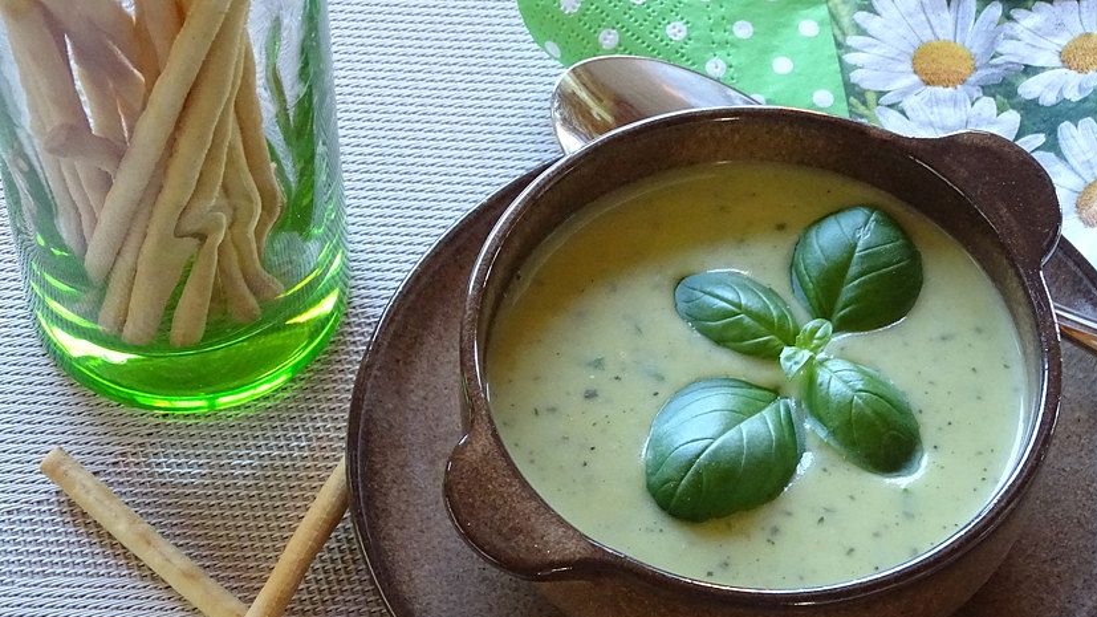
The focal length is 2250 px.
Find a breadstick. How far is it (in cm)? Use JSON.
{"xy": [211, 231], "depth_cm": 51.9}
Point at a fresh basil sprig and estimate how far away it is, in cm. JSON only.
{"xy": [836, 396], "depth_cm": 47.7}
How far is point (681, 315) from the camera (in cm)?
50.5
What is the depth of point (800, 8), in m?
0.633
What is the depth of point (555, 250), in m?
0.516
